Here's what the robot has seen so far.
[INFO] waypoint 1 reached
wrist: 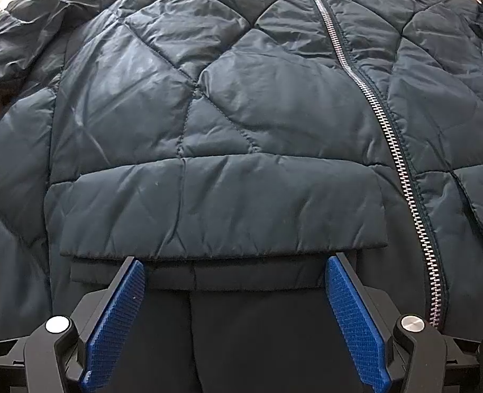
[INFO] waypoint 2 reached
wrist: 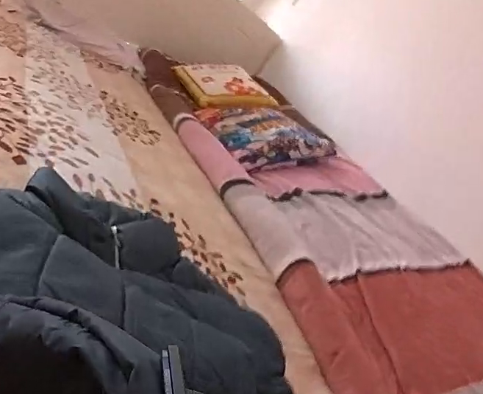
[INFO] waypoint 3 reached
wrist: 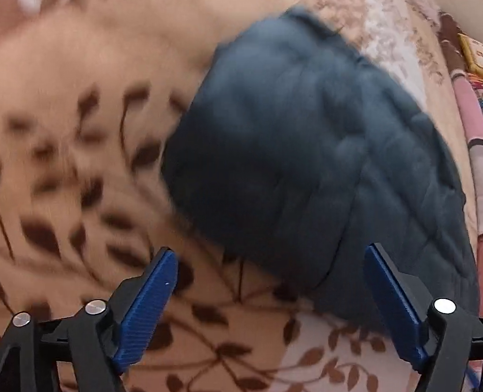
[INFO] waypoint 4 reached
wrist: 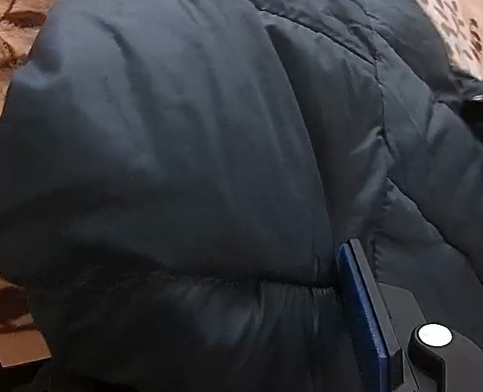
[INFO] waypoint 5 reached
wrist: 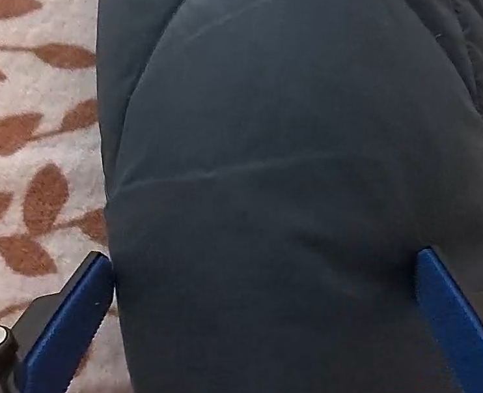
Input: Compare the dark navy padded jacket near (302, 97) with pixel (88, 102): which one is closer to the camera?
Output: the dark navy padded jacket near (302, 97)
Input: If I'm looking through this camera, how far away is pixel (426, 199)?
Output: 11.7 cm
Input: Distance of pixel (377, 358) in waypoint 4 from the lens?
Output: 7.6 cm
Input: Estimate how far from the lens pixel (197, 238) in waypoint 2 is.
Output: 88.4 cm
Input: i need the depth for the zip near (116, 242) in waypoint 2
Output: 58.9 cm
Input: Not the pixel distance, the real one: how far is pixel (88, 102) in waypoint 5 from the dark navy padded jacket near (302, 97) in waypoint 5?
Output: 10.9 cm
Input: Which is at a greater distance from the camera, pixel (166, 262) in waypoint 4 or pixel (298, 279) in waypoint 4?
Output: pixel (298, 279) in waypoint 4
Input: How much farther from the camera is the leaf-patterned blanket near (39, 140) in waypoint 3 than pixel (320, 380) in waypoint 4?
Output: 4.9 cm
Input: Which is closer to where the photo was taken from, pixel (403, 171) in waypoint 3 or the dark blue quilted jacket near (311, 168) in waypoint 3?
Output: the dark blue quilted jacket near (311, 168) in waypoint 3
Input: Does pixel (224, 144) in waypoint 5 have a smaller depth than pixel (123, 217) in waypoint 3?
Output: yes
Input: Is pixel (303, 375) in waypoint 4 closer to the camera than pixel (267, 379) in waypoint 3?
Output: yes
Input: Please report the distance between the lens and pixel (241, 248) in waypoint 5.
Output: 11.2 cm
